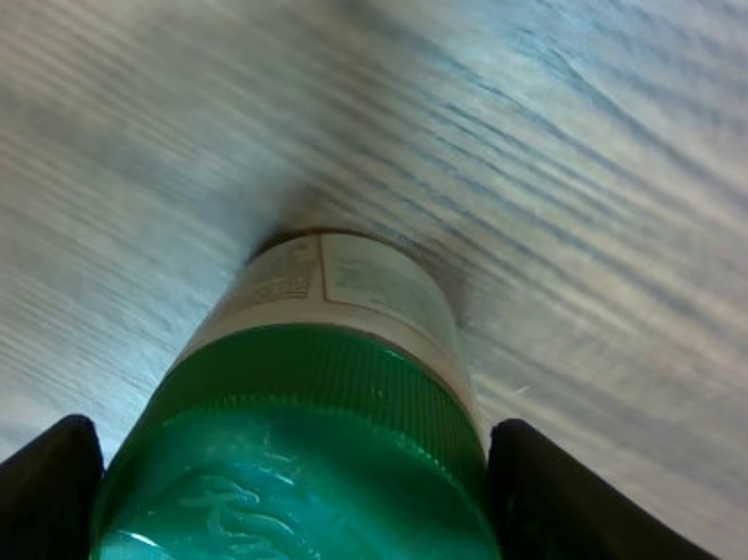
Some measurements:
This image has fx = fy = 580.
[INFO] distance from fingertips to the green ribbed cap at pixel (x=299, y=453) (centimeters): 2
